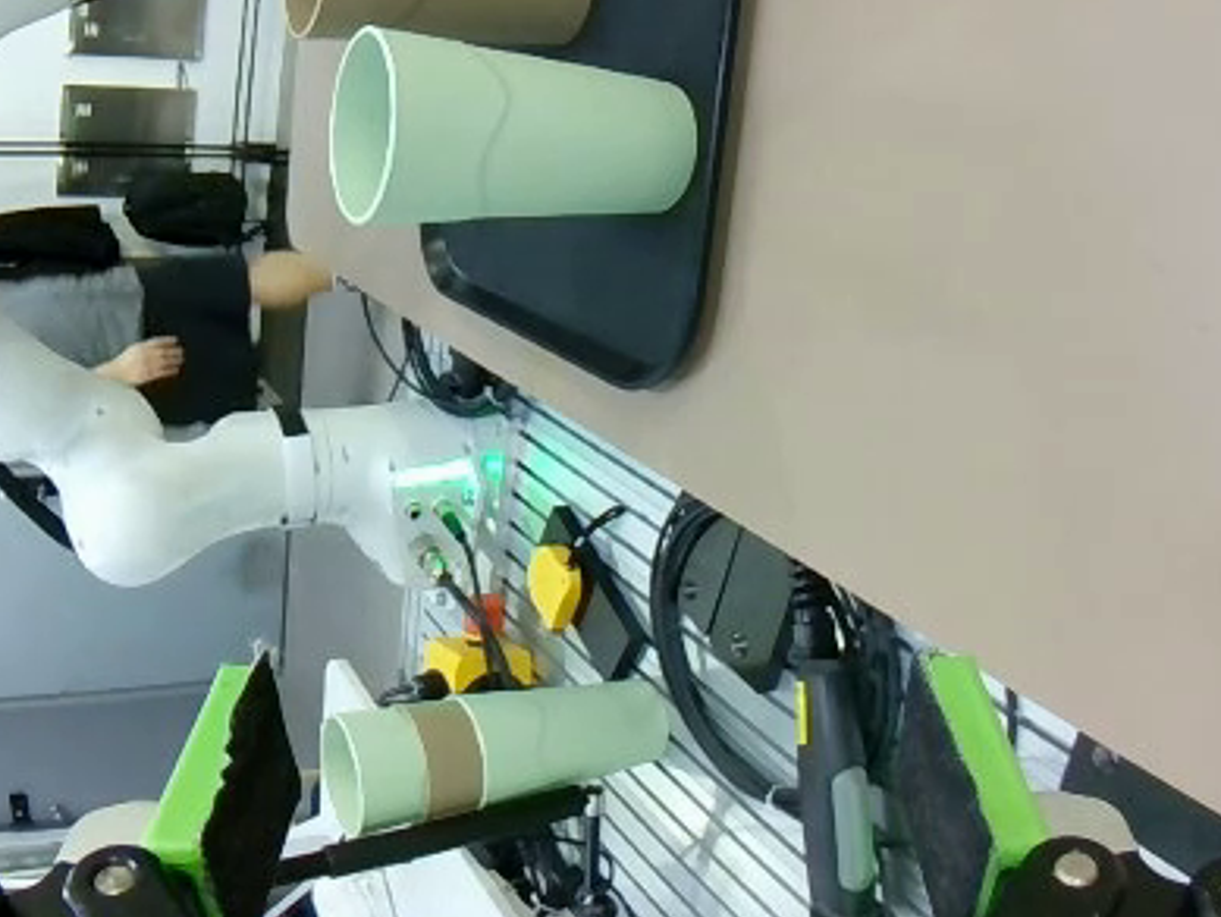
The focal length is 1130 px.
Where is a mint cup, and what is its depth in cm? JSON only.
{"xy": [453, 130], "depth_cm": 46.0}
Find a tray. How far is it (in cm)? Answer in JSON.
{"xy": [607, 293], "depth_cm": 61.0}
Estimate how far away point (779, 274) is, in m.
0.49
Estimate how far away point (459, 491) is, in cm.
105.2
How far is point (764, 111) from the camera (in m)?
0.49
